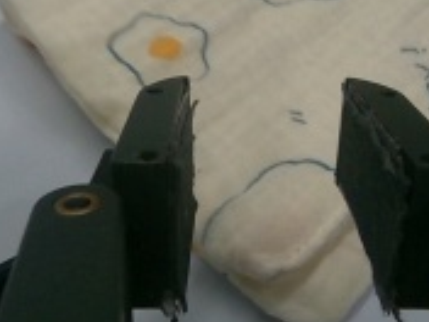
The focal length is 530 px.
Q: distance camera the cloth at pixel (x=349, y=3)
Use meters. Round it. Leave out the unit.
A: 0.19
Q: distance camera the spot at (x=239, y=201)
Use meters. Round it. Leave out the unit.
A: 0.14
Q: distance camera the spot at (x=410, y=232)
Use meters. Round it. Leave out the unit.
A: 0.08
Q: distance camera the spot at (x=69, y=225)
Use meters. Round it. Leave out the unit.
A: 0.07
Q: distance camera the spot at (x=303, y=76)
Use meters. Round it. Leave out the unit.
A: 0.17
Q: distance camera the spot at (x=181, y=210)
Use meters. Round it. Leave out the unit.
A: 0.08
